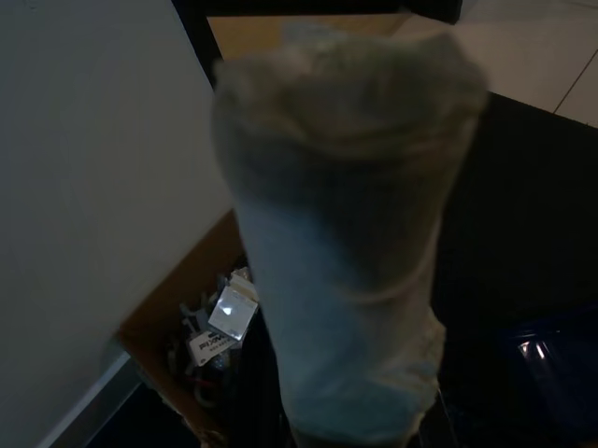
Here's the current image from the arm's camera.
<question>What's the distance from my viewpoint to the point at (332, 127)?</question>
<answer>Approx. 8.5 centimeters</answer>
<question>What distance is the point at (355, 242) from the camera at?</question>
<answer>Approx. 9.7 centimeters</answer>
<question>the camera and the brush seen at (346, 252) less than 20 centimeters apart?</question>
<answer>Yes</answer>
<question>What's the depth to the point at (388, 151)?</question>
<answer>Approx. 8.6 centimeters</answer>
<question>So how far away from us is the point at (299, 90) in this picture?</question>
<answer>Approx. 8.5 centimeters</answer>
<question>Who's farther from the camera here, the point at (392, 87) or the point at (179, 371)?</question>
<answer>The point at (179, 371)</answer>
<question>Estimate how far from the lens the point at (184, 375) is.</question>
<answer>Approx. 71.4 centimeters</answer>
